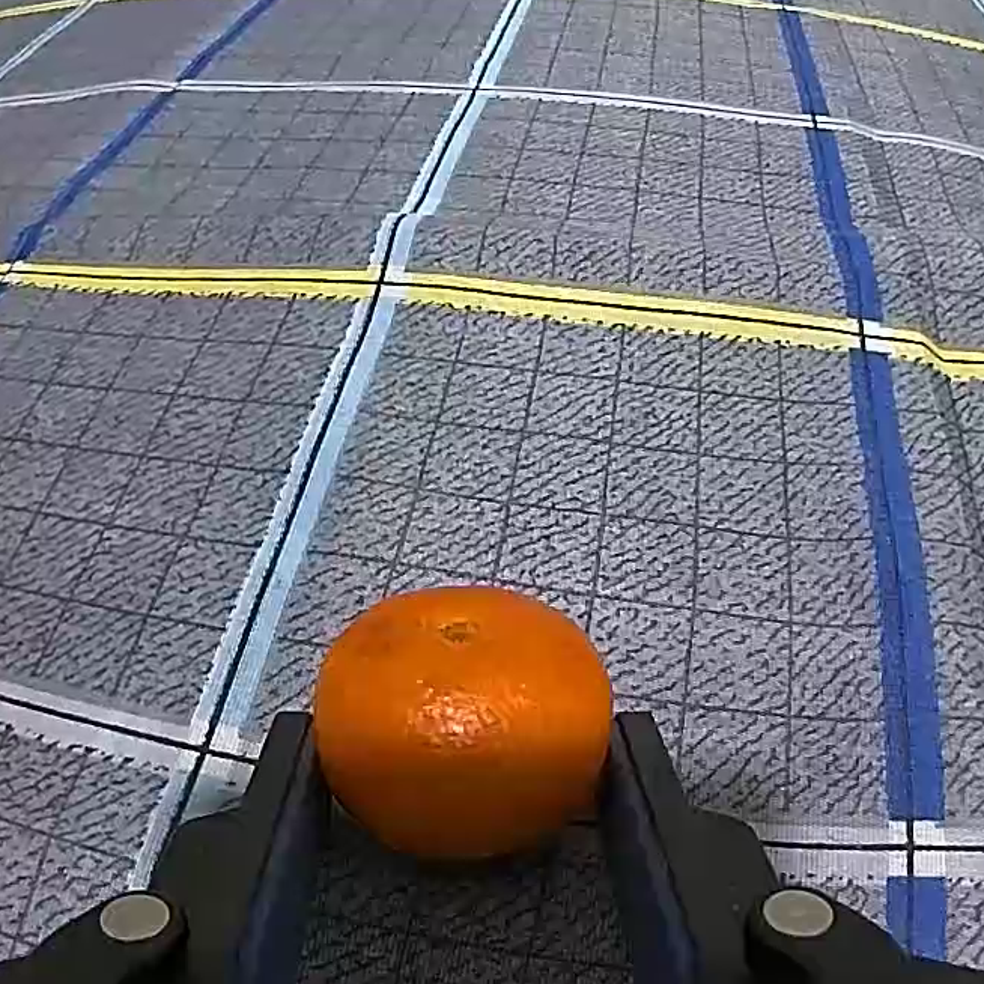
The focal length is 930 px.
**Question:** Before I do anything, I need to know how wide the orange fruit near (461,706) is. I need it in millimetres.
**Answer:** Roughly 35 millimetres

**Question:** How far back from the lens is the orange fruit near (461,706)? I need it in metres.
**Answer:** Roughly 0.103 metres

